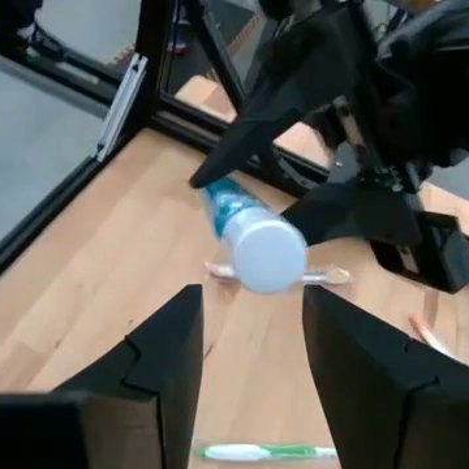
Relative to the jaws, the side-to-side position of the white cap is 4 millimetres right.
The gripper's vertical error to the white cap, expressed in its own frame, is 10 millimetres up.
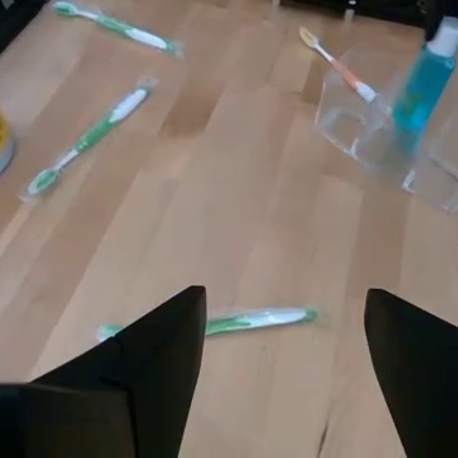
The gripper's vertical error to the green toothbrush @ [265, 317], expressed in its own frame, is 135 millimetres down.
